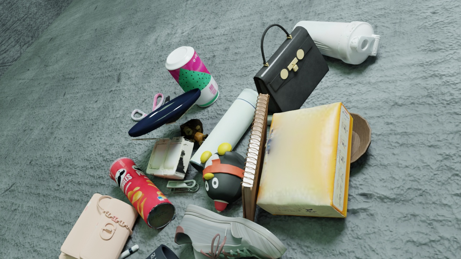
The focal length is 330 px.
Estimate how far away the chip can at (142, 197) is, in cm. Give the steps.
Edges: (113, 161), (168, 223)
Actual size across the view ≈ 19.9 cm
Size in the image = √((168 - 113)² + (223 - 161)²) = 83 px
Depth = focal length · actual size / size in the image = 330 · 19.9 / 83 = 79.1 cm
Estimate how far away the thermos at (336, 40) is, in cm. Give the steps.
Edges: (293, 28), (372, 28)
Actual size across the view ≈ 19.3 cm
Size in the image = 372 - 293 = 79 px
Depth = focal length · actual size / size in the image = 330 · 19.3 / 79 = 80.6 cm
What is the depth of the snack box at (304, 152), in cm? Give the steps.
Edges: (305, 108), (305, 216)
Actual size across the view ≈ 19.7 cm
Size in the image = 216 - 108 = 108 px
Depth = focal length · actual size / size in the image = 330 · 19.7 / 108 = 60.2 cm
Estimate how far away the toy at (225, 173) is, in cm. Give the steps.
Edges: (223, 142), (223, 210)
Actual size across the view ≈ 14.0 cm
Size in the image = 210 - 142 = 68 px
Depth = focal length · actual size / size in the image = 330 · 14.0 / 68 = 67.9 cm
